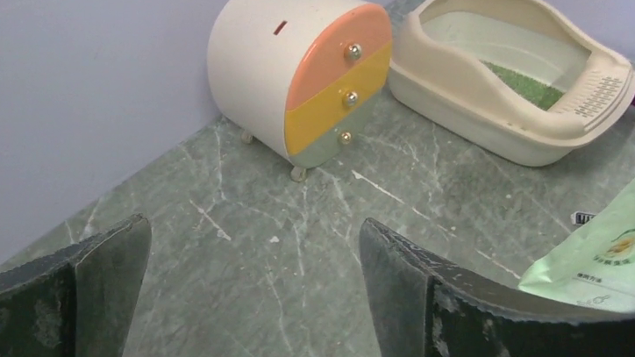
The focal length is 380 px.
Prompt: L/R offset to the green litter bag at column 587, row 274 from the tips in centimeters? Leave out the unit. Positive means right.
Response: 29.7

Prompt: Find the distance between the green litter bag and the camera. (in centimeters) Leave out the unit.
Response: 34.5

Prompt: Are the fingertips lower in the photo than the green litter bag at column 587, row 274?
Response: no

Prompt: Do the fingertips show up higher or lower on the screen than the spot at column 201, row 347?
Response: higher

